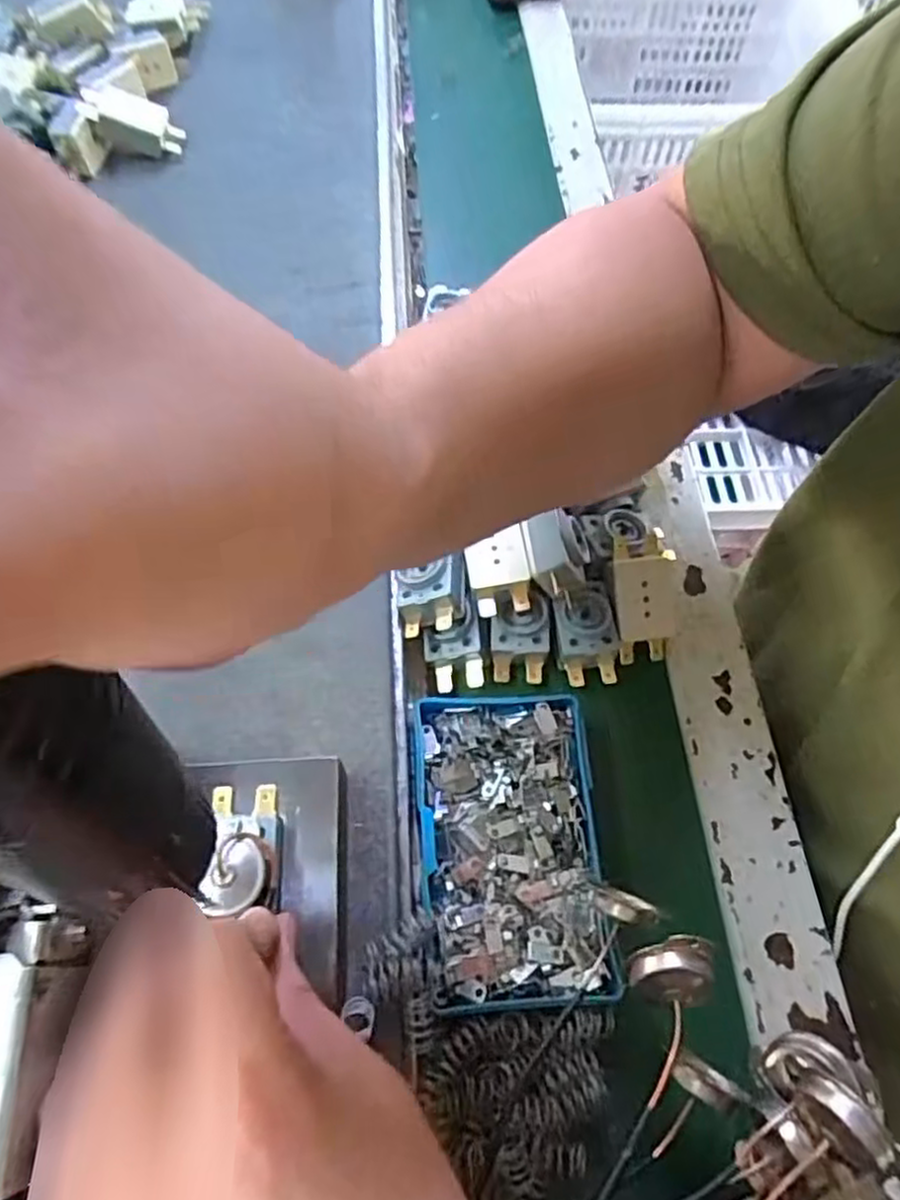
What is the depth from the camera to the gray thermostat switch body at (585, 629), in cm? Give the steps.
Edges: (592, 582), (605, 684)
Actual size across the view ≈ 4.7 cm
Size in pixels = √((605 - 592)² + (684 - 582)²) = 103 px
Focal length ≈ 710 px
Depth = focal length × actual size / size in pixels = 710 × 4.7 / 103 = 32.4 cm
